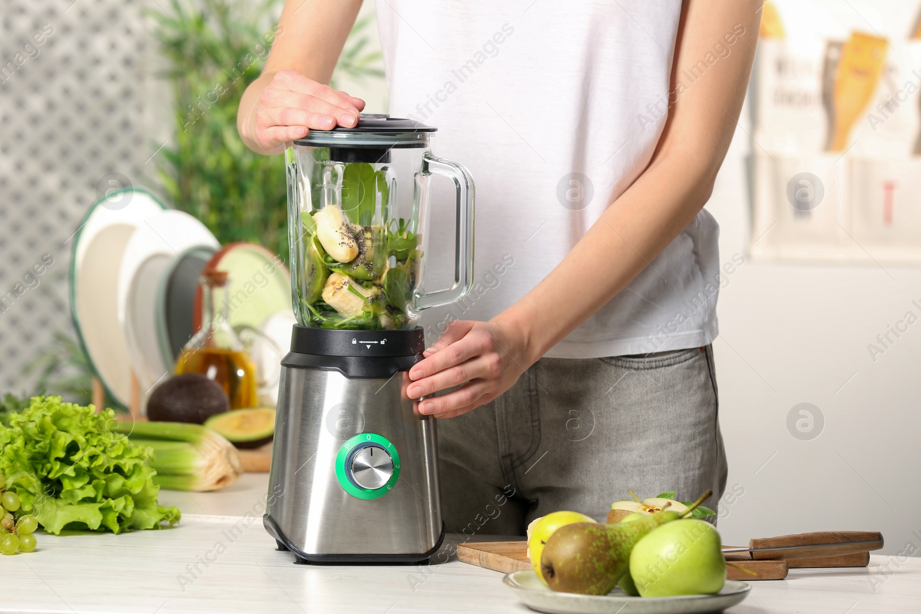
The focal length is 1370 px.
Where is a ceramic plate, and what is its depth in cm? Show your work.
Location: (103, 282)
Opposite edges: (109, 394), (113, 191)
Span in pixels = √((113 - 109)² + (394 - 191)²) = 203 px
Actual span ≈ 28.1 cm
Depth = focal length × actual span / span in pixels = 1370 × 28.1 / 203 = 189.6 cm
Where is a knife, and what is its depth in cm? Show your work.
Location: (811, 544)
Opposite edges: (723, 552), (882, 540)
Span in pixels = √((882 - 723)² + (552 - 540)²) = 159 px
Actual span ≈ 13.0 cm
Depth = focal length × actual span / span in pixels = 1370 × 13.0 / 159 = 112.0 cm
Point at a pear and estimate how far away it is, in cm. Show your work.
Location: (598, 552)
Opposite edges: (543, 577), (710, 492)
Span in pixels = √((710 - 543)² + (577 - 492)²) = 187 px
Actual span ≈ 13.0 cm
Depth = focal length × actual span / span in pixels = 1370 × 13.0 / 187 = 95.2 cm
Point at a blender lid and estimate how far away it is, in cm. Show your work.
Location: (371, 133)
Opposite edges: (296, 141), (436, 130)
Span in pixels = √((436 - 296)² + (141 - 130)²) = 140 px
Actual span ≈ 11.0 cm
Depth = focal length × actual span / span in pixels = 1370 × 11.0 / 140 = 107.6 cm
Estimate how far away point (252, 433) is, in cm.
159.2
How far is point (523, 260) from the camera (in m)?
1.247
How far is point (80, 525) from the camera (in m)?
1.215
